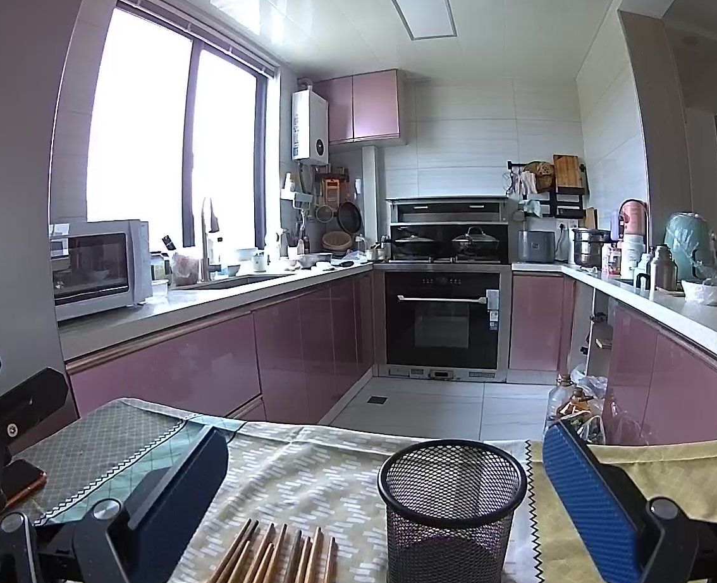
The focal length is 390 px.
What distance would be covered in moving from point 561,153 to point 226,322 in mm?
2676

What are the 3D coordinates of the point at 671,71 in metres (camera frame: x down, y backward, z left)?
(-1.163, -1.236, -1.527)

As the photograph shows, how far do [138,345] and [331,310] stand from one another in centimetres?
127.2

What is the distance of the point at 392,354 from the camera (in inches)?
103.51

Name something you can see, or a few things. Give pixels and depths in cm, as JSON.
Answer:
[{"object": "patterned tablecloth", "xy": [318, 491], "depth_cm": 33.6}]

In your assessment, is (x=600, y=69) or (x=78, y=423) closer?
(x=78, y=423)

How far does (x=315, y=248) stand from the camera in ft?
9.60

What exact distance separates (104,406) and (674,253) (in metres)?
1.92

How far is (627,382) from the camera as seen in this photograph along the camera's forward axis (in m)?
1.01

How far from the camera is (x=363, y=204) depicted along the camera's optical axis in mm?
3073

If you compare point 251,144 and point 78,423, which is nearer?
point 78,423

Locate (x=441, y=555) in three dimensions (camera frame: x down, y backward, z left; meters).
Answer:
(0.144, -0.174, -0.044)

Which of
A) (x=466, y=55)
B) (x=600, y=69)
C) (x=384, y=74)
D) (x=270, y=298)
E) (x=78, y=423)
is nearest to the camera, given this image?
(x=78, y=423)

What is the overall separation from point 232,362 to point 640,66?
223.1cm

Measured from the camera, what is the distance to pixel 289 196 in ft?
8.31

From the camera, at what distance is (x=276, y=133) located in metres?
2.47

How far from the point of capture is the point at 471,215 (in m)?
2.78

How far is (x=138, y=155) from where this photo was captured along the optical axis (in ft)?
5.00
